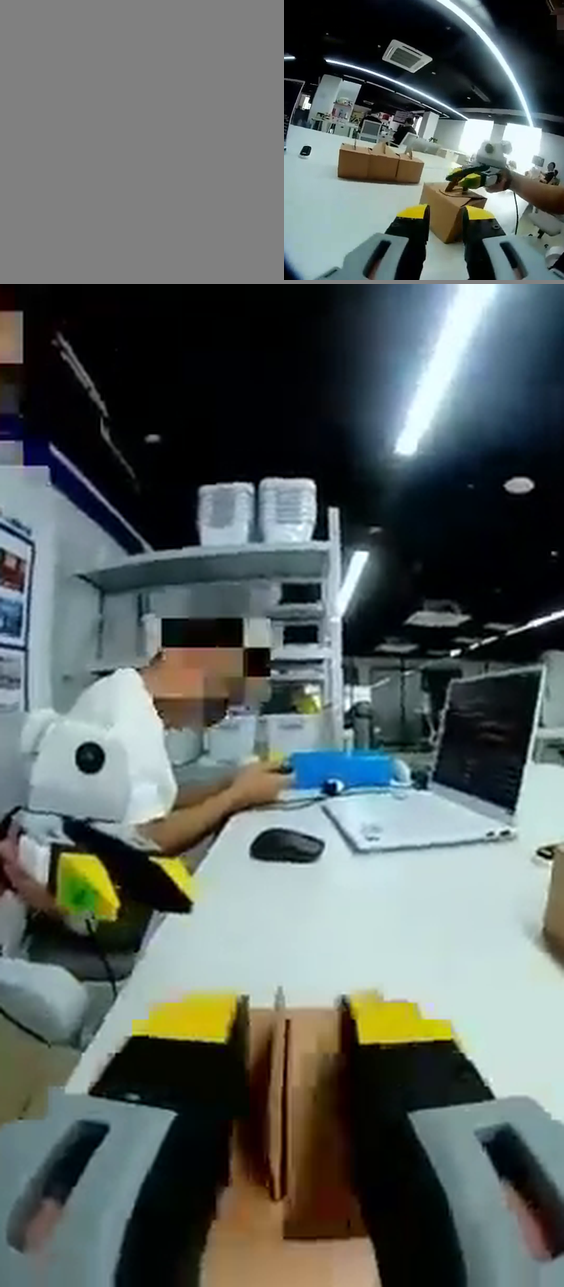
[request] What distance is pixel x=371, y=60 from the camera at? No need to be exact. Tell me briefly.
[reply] Maybe 2.7 meters.
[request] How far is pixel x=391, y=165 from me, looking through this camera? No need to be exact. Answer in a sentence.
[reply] That's 0.4 meters.
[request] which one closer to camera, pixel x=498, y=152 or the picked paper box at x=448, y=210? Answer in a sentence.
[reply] The picked paper box at x=448, y=210 is closer.
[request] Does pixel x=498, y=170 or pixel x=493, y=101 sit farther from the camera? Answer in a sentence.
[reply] Pixel x=493, y=101 is further away.
